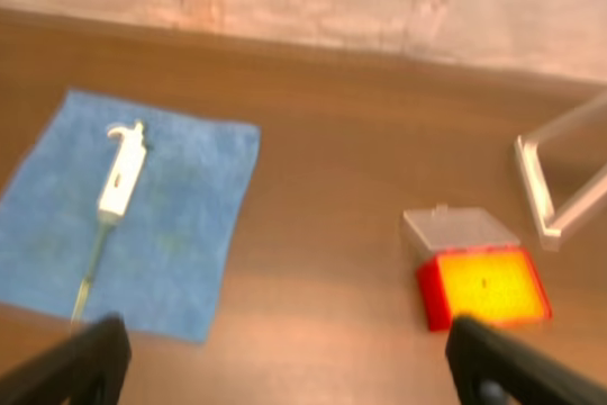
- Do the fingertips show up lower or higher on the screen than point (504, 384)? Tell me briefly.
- The fingertips are higher in the image.
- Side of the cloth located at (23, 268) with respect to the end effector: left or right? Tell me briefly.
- Going by the photo, left.
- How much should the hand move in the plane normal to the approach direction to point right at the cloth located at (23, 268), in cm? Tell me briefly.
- Go 31.8 centimeters left and 18.3 centimeters down.
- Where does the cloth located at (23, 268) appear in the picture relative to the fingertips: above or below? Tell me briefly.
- The cloth located at (23, 268) appears above the fingertips in the picture.
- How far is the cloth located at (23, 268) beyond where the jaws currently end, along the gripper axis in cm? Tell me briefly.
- 25.5 centimeters forward.
